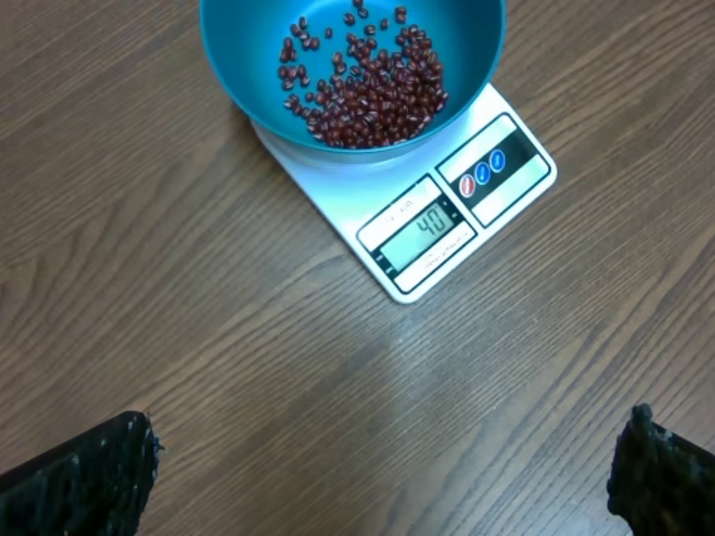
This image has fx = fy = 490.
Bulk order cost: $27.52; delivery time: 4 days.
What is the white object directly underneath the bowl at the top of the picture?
It is a digital kitchen scale.

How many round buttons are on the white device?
There are three round buttons.

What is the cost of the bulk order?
The bulk order costs $27.52.

Determine whether the display at x=417, y=225 is located at a distance greater than 42 centimetres from the camera. Reply YES or NO.
NO

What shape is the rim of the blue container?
Round

What is the distance between the camera and pixel x=599, y=428?
About 32.8 centimetres

